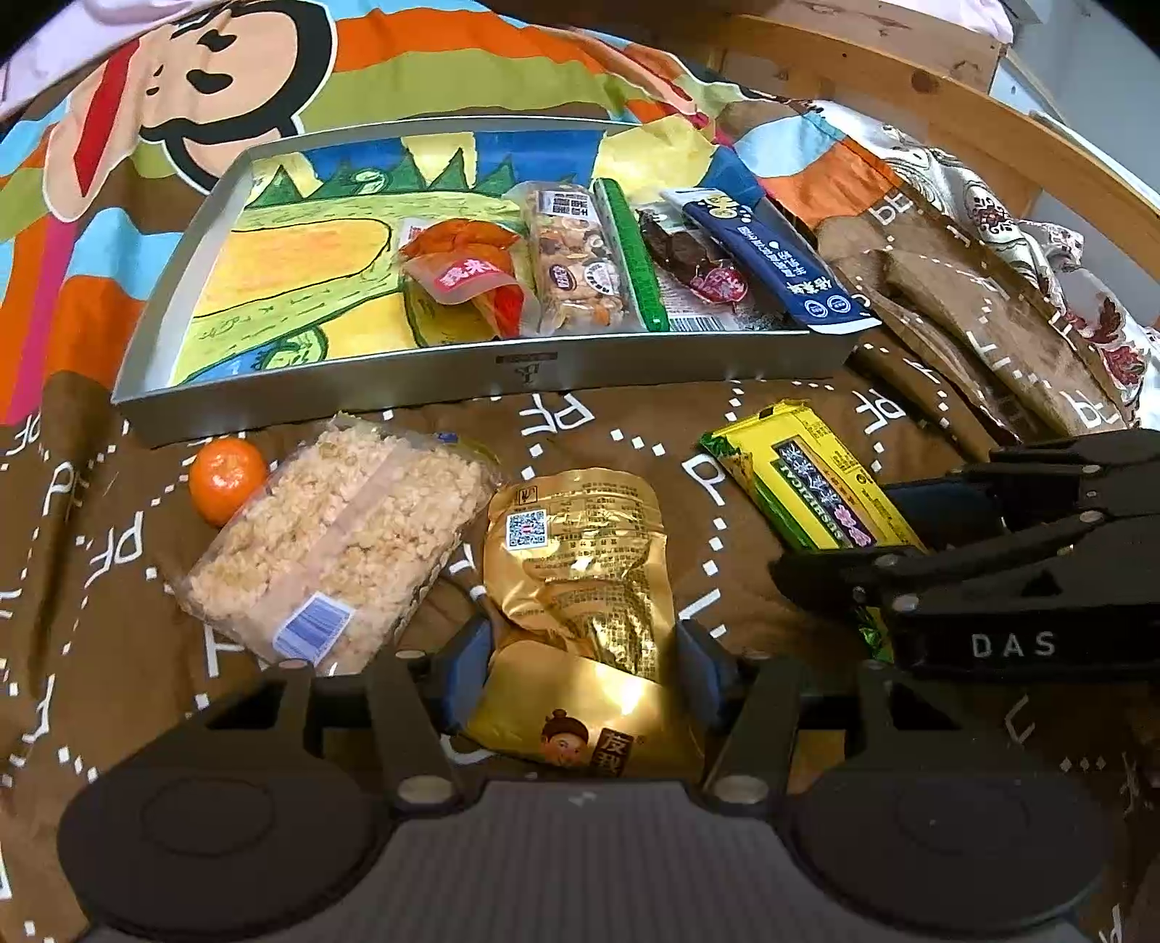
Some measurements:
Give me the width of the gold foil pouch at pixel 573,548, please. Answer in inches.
The gold foil pouch at pixel 573,548 measures 2.2 in across.

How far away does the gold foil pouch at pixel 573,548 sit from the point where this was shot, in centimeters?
From where the picture was taken, the gold foil pouch at pixel 573,548 is about 15.6 cm away.

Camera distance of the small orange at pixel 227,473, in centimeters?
Along the camera's viewing axis, the small orange at pixel 227,473 is 16.0 cm out.

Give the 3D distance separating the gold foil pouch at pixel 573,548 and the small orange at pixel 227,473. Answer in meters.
The 3D distance between the gold foil pouch at pixel 573,548 and the small orange at pixel 227,473 comes to 0.126 m.

